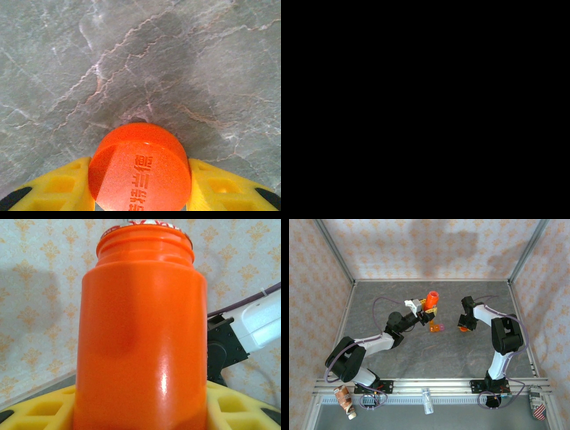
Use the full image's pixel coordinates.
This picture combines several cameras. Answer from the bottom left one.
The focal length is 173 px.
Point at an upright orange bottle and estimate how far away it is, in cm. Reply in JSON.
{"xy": [140, 338], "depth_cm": 5.1}
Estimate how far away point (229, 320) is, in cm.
22.7
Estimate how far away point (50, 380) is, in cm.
58.2
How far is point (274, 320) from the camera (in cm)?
21.3
